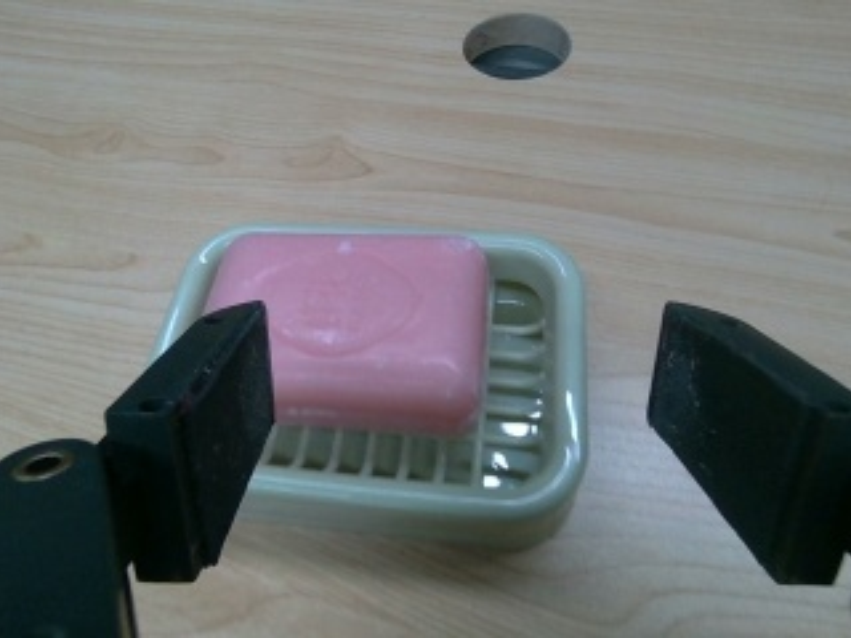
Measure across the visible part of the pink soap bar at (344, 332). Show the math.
Real span ≈ 5.4 cm
Edge pixels: (340, 425), (350, 234)
Span in the image = √((350 - 340)² + (425 - 234)²) = 191 px
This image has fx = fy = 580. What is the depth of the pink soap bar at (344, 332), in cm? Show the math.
Distance from the camera = focal length · real span / span in the image = 580 · 5.4 / 191 = 16.4 cm
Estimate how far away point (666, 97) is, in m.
0.24
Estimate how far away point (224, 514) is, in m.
0.08
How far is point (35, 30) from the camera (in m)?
0.31
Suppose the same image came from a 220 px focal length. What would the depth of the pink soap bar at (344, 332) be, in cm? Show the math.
Distance from the camera = focal length · real span / span in the image = 220 · 5.4 / 191 = 6.2 cm
